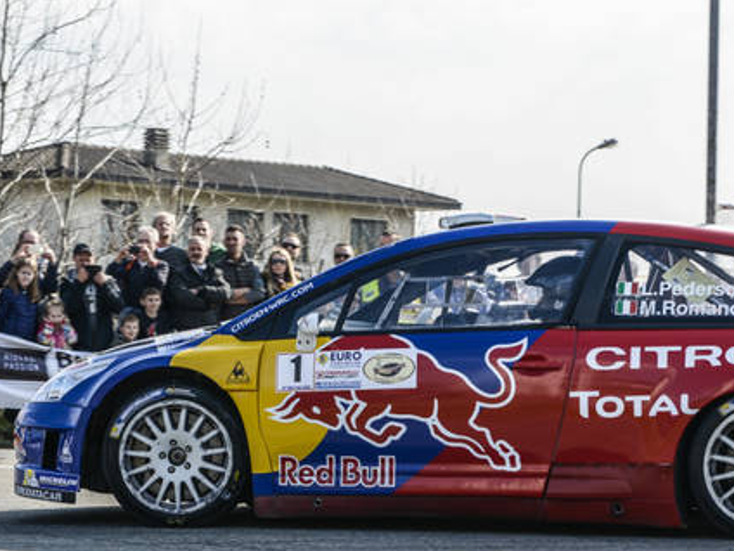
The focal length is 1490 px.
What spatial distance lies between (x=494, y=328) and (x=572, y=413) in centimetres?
57

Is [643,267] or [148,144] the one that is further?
[148,144]

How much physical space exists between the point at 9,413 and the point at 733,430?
776 cm

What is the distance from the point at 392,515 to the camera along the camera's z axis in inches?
291

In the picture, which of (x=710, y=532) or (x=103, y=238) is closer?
(x=710, y=532)

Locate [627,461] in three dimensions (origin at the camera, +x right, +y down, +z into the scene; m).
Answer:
(1.23, 0.88, 7.00)

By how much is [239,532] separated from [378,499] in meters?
0.68

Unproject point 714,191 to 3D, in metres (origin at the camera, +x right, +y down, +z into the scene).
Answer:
(3.32, -0.80, 14.17)

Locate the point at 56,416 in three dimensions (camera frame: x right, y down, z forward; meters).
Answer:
(-1.57, 0.71, 7.60)

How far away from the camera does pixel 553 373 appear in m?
7.08

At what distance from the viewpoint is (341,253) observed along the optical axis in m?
13.6

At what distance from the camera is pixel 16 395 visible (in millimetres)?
12839

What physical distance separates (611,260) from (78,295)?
22.3ft

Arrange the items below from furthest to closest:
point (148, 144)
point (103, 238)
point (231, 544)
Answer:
point (103, 238)
point (148, 144)
point (231, 544)

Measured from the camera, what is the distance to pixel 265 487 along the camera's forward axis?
24.0 ft

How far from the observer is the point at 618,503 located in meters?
7.00

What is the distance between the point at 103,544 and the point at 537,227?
2.59 m

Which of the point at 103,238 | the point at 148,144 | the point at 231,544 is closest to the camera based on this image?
the point at 231,544

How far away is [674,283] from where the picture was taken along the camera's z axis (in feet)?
23.5

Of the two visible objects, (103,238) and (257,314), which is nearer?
(257,314)

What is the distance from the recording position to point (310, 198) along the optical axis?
45.7 m

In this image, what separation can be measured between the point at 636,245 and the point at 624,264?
124 mm

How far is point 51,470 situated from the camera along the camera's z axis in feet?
24.9
